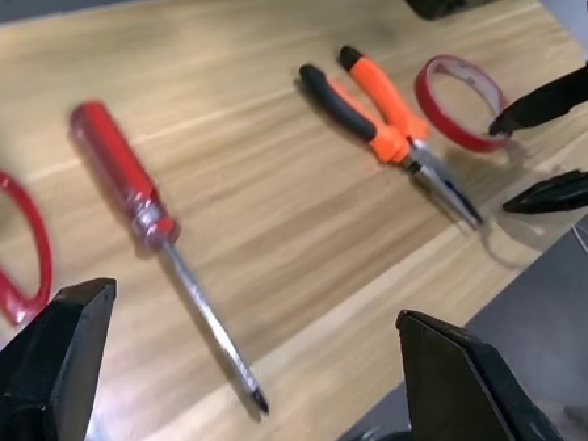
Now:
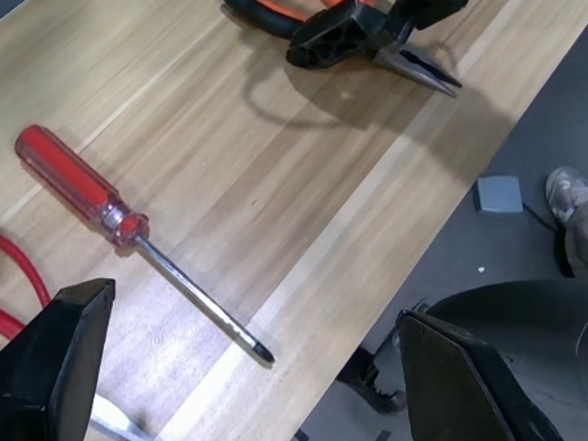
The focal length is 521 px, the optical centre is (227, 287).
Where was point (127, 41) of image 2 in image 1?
[205, 73]
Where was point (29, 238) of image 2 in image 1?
[51, 204]
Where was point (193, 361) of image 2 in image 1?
[182, 385]
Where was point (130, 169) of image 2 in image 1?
[173, 181]
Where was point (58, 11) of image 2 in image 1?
[149, 24]
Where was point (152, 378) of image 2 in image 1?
[134, 389]
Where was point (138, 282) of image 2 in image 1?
[149, 288]
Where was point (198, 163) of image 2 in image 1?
[240, 200]
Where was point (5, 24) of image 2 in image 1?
[96, 13]
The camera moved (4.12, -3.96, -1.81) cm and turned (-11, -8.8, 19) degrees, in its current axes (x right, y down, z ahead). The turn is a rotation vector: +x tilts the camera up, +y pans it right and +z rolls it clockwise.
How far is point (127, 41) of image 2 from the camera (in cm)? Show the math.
In image 1: (205, 73)
Lens distortion: small
Without the rotation = (205, 73) rotated by (11, 8.8, -19) degrees = (193, -44)
Shift in y = -44 - 41 = -85 px
Pixels from centre = -44 - 287 = -331 px
Depth = (focal length * move down - pixels from centre * move ahead) / shift = (521 * (-3.96) - (-331) * (-1.81)) / (-85) = (-2063.16 - 599.11) / (-85) = -2662.27 / (-85) = 31.3 cm
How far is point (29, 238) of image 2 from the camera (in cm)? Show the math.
In image 1: (51, 204)
Lens distortion: small
Without the rotation = (51, 204) rotated by (11, 8.8, -19) degrees = (97, 155)
Shift in y = 155 - 238 = -83 px
Pixels from centre = 155 - 287 = -132 px
Depth = (focal length * move down - pixels from centre * move ahead) / shift = (521 * (-3.96) - (-132) * (-1.81)) / (-83) = (-2063.16 - 238.92) / (-83) = -2302.08 / (-83) = 27.7 cm
